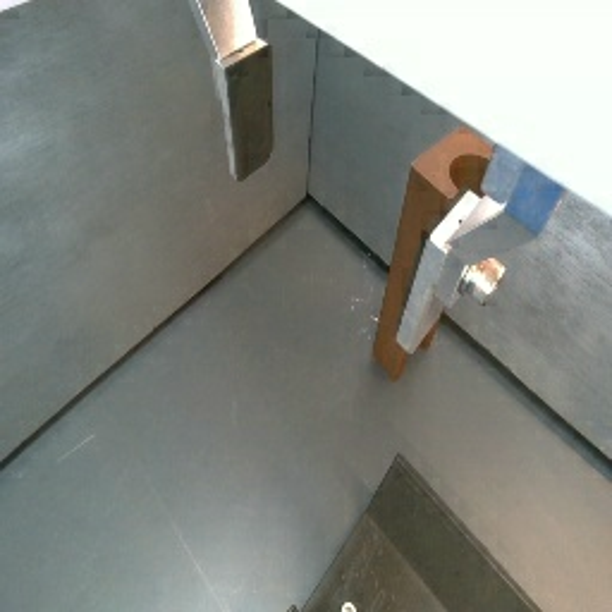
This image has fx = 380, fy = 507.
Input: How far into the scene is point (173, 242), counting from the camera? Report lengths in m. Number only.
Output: 0.337
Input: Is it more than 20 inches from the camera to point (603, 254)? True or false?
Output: false
